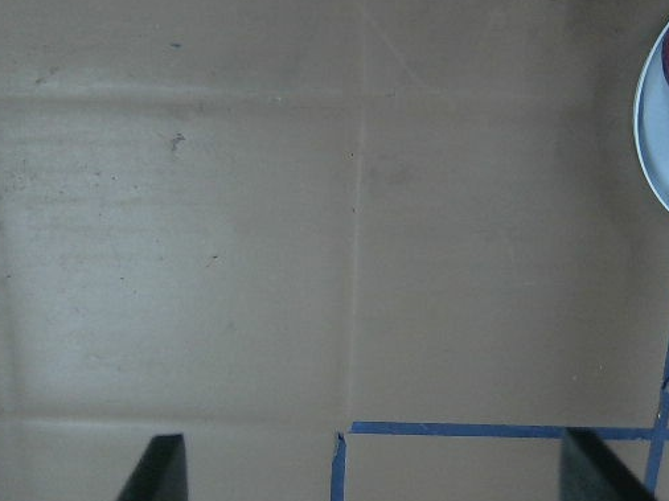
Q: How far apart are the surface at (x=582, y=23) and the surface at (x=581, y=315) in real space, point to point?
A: 198 mm.
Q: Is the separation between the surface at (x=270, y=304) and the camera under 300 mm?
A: No.
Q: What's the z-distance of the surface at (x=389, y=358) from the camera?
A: 444 mm.
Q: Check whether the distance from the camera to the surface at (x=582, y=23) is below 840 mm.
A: Yes.
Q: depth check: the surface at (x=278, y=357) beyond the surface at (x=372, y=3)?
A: Yes.
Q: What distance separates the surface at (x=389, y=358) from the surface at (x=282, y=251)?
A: 110 mm.
